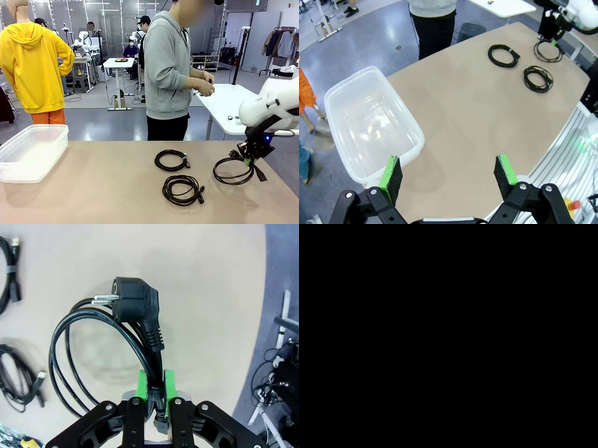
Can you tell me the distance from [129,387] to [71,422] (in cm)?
16.4

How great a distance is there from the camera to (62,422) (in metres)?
0.290

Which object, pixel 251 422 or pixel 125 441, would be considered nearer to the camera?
pixel 125 441

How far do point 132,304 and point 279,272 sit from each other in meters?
1.393

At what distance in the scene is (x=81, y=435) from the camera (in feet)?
0.276

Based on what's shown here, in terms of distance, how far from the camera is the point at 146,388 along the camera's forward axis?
0.440 feet

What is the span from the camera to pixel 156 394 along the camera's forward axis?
0.153 meters

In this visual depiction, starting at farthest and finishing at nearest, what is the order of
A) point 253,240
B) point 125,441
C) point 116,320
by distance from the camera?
1. point 253,240
2. point 116,320
3. point 125,441

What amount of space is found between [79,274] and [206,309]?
171 mm

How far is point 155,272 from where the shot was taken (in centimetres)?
19.4

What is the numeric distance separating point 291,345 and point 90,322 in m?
1.624

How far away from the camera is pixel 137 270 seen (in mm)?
194

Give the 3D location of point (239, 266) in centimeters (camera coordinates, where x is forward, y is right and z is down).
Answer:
(18.6, 11.9, -9.6)

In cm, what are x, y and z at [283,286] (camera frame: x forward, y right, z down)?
(97.9, 105.8, -41.9)

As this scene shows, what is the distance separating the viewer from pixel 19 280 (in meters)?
0.196

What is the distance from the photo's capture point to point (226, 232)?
171 mm

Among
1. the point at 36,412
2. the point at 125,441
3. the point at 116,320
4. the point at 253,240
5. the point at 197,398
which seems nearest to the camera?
the point at 125,441

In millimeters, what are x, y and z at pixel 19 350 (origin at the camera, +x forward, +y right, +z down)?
(237, -232, 20)

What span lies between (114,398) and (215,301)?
21.3 cm

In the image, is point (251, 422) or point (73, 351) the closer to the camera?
point (73, 351)

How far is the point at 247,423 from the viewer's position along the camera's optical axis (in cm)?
139.1

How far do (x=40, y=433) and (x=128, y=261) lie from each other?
1.441ft

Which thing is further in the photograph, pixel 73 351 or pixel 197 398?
pixel 197 398
